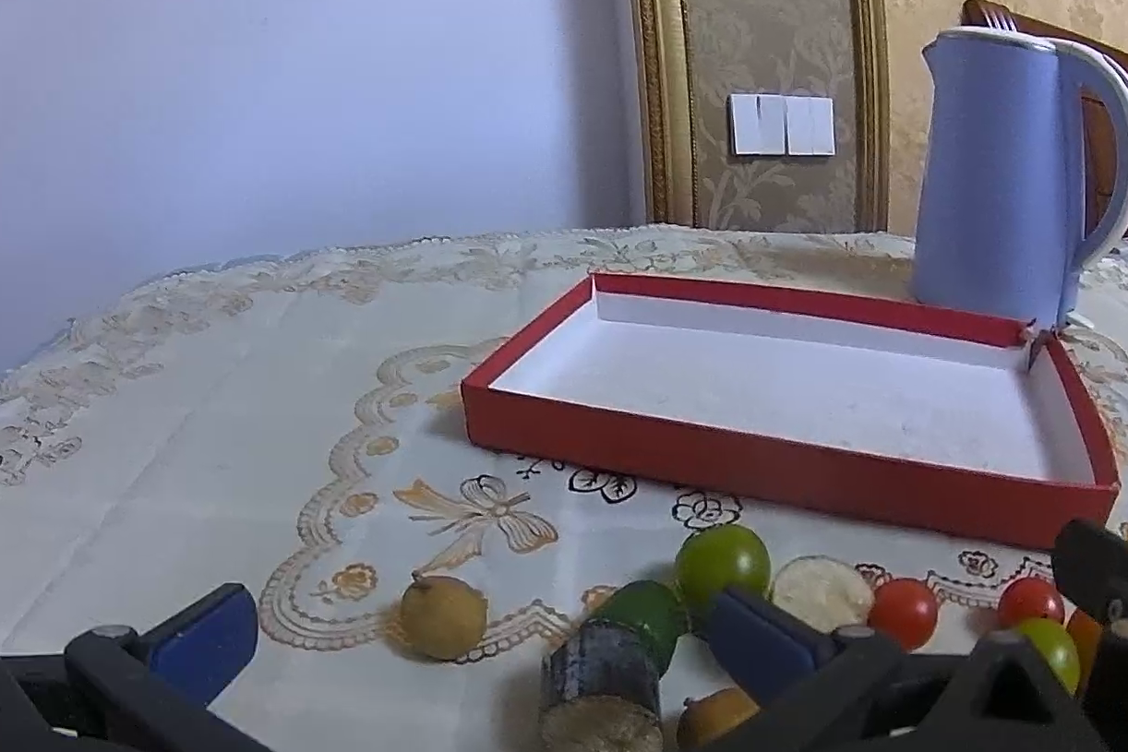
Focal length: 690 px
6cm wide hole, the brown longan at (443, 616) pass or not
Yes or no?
Yes
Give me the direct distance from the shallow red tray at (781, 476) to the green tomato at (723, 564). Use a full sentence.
In the real scene, the shallow red tray at (781, 476) and the green tomato at (723, 564) are separated by 7.2cm, point to point.
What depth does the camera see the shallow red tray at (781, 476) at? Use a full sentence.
The shallow red tray at (781, 476) lies at roughly 26.4cm from the camera.
